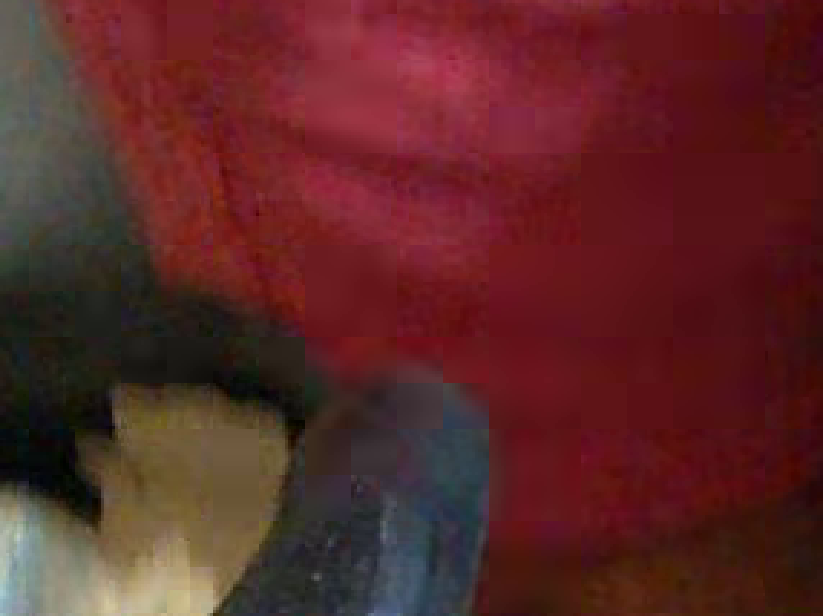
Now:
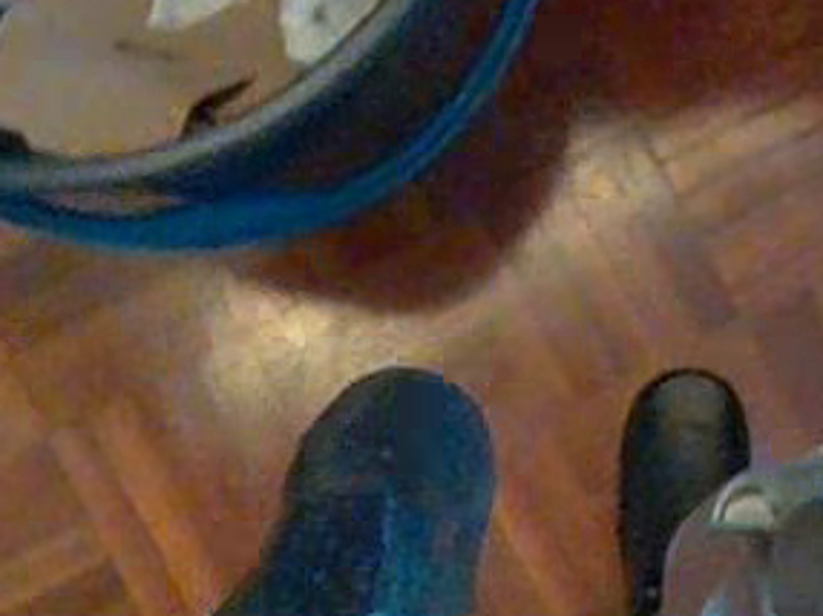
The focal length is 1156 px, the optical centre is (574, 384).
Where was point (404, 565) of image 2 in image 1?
on the gripper
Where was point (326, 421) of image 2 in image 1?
on the gripper
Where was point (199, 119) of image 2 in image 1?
out of view
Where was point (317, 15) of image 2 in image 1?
out of view
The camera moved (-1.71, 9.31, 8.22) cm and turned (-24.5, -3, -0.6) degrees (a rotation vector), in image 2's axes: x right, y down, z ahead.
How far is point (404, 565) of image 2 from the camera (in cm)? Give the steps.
Match in image 1: it moves with the camera, so can't triangulate
Depth by eye ≈ 7.0 cm
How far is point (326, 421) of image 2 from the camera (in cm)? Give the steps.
Match in image 1: it moves with the camera, so can't triangulate
Depth by eye ≈ 9.1 cm
